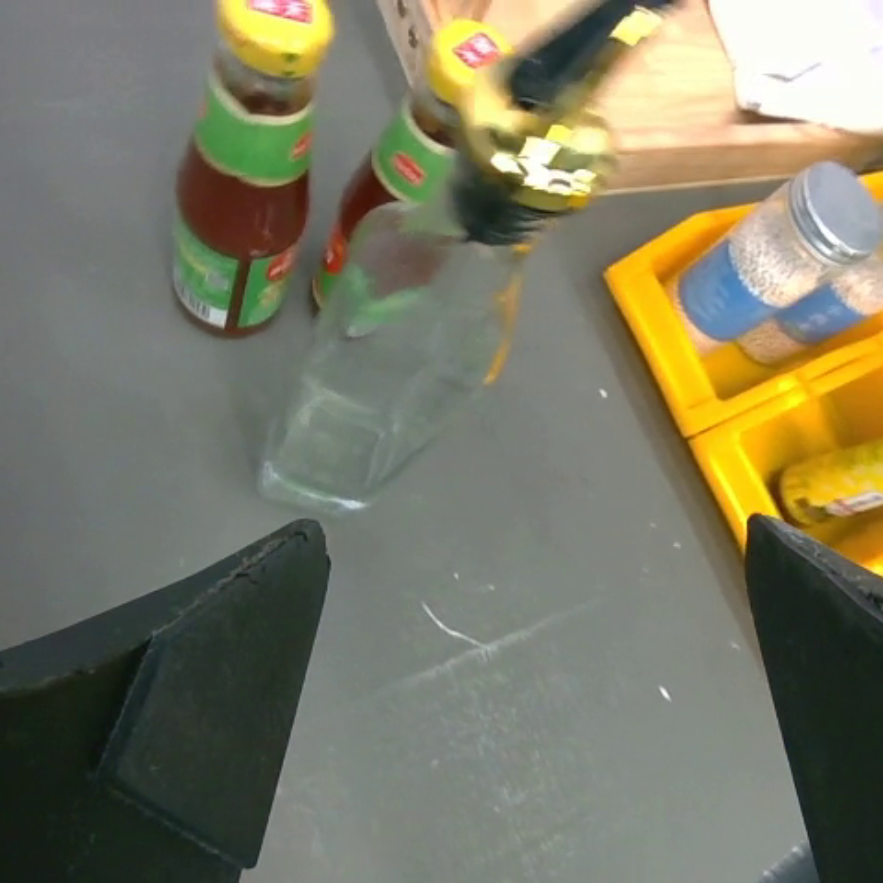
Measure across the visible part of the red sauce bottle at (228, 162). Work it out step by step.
True size ≈ 4.5 cm
Edges: (185, 156), (308, 173)
Size in the image = √((308 - 185)² + (173 - 156)²) = 124 px
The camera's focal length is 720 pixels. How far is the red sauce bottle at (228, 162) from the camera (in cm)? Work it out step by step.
Depth = focal length × true size / size in the image = 720 × 4.5 / 124 = 26.1 cm
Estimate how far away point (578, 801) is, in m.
0.377
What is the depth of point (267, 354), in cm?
37.8
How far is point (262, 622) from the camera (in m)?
0.116
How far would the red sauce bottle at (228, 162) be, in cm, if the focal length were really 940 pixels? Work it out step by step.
Depth = focal length × true size / size in the image = 940 × 4.5 / 124 = 34.1 cm
